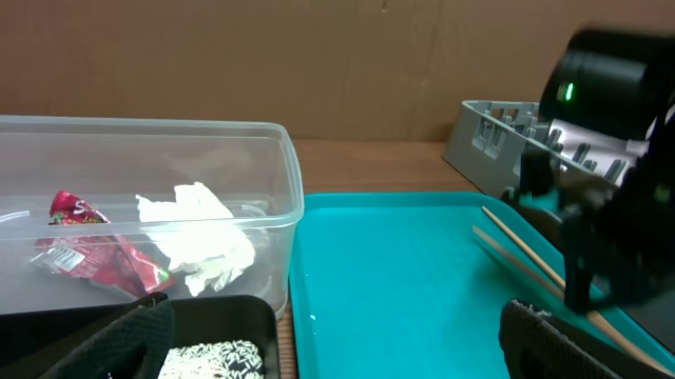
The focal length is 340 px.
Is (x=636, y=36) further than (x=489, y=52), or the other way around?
(x=489, y=52)

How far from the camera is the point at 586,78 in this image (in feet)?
0.697

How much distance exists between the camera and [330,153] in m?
0.587

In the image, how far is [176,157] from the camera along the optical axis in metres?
0.370

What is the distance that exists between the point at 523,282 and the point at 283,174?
0.888 feet

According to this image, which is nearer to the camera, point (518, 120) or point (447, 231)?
point (447, 231)

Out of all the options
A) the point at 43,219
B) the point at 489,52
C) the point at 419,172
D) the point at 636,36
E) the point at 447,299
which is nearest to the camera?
the point at 636,36

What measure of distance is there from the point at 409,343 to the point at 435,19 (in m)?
0.505

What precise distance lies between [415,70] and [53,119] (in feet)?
1.676

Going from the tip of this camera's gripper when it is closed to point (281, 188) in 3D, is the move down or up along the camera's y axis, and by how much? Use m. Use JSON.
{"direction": "up", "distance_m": 0.036}

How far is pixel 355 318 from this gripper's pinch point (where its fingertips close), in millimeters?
213

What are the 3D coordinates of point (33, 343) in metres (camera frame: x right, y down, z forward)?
(-0.203, 0.101, 0.225)

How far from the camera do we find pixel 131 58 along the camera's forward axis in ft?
1.661

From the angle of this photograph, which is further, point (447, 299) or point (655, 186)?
point (447, 299)

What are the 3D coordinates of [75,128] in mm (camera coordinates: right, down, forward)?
(-259, -61, 333)

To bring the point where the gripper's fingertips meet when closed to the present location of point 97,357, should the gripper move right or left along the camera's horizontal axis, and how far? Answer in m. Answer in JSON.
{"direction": "left", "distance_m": 0.046}

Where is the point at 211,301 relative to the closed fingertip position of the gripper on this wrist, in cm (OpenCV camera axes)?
(-9.0, 4.5, 14.8)

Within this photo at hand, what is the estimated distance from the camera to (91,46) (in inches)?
19.27

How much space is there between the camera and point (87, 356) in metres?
0.063

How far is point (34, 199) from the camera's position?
358mm

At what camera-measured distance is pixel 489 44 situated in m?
0.602

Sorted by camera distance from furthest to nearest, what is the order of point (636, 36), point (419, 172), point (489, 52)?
point (489, 52), point (419, 172), point (636, 36)

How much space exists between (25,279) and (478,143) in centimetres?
54.4

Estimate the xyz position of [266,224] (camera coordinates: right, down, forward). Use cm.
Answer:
(-4.8, 2.2, 22.8)

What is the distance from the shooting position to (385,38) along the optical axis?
559 millimetres

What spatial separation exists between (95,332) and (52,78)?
606 mm

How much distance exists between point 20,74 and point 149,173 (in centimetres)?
31.9
